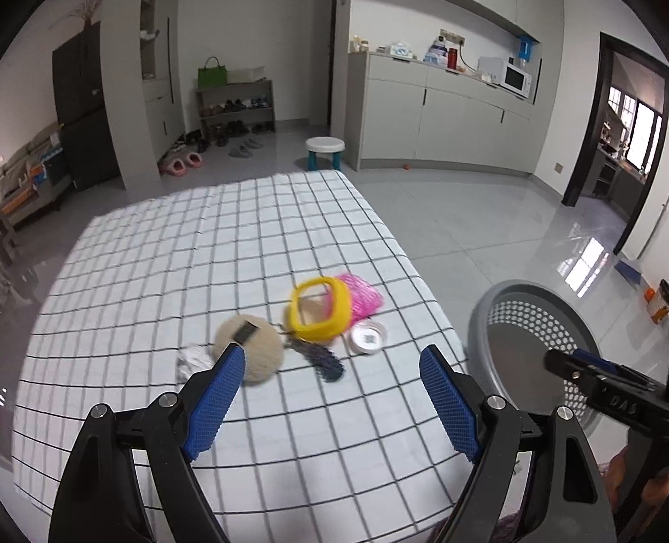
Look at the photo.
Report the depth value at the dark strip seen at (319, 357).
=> 26 cm
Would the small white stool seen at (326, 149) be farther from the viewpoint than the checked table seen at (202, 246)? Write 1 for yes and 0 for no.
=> 1
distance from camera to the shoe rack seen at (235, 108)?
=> 221 cm
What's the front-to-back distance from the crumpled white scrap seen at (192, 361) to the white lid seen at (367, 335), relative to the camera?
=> 6 cm
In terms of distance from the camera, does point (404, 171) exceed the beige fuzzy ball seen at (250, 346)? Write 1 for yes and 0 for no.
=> 1
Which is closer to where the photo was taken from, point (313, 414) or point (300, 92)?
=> Point (313, 414)
